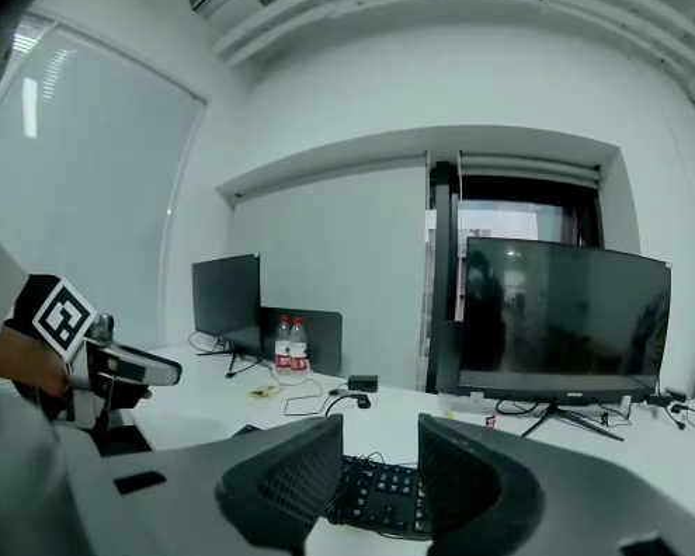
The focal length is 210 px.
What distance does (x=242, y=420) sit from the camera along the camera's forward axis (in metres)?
0.430

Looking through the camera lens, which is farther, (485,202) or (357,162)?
(357,162)

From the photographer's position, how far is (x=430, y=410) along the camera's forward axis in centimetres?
47.6

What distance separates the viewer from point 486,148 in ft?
2.440

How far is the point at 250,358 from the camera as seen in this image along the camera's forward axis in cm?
91.2

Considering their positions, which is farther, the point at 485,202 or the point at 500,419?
the point at 485,202

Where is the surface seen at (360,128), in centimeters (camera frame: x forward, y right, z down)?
(87.1, 3.8, -66.8)

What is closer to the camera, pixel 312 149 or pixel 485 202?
pixel 485 202

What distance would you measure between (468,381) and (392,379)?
48.6cm

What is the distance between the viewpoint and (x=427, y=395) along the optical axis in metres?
0.572

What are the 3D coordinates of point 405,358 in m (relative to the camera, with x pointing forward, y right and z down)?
(0.818, 0.237, 0.337)

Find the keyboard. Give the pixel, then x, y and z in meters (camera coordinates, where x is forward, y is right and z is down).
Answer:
(382, 489), at (0.216, 0.041, 0.307)

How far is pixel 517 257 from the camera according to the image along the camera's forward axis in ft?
1.229

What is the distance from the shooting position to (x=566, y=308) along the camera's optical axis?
1.029 feet

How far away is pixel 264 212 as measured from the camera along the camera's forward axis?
1.265 meters

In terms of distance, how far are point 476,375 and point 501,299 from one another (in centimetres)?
18.4

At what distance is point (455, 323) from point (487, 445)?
568mm

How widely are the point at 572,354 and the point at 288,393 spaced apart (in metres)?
0.776
